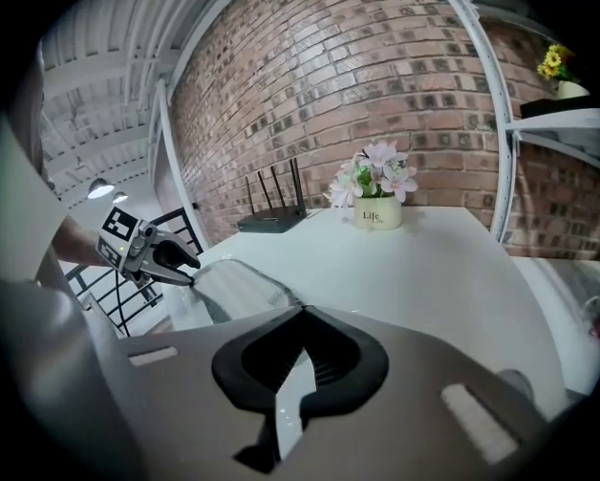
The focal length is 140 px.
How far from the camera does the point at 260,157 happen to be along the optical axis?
2.177ft

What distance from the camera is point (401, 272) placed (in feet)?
0.642

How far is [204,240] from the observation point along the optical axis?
1458mm

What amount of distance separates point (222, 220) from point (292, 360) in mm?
1386

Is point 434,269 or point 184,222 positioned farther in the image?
point 184,222

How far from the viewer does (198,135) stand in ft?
2.921

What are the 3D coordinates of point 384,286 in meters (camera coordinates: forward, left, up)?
(0.184, -0.120, -0.066)

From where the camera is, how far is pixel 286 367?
0.265 ft

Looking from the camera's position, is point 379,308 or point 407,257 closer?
point 379,308

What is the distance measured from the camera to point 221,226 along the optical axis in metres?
1.314

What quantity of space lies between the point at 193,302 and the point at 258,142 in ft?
2.381

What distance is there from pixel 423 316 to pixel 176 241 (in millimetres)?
419

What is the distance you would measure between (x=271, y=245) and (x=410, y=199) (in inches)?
18.50

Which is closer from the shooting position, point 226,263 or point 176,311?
point 176,311

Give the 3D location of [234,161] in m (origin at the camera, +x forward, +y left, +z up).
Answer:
(0.785, 0.411, 0.491)

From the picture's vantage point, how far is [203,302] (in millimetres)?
229

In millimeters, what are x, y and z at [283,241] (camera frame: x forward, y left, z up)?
(400, 47, -3)

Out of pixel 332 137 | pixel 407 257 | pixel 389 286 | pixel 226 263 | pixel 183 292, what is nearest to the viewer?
pixel 389 286

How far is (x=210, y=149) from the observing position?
34.51 inches

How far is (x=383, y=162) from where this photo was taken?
8.59 inches

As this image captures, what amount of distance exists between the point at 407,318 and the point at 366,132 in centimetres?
51.3

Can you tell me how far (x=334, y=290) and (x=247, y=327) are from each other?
156mm

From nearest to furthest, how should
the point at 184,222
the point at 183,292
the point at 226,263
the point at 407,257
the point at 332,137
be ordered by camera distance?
1. the point at 407,257
2. the point at 183,292
3. the point at 226,263
4. the point at 332,137
5. the point at 184,222
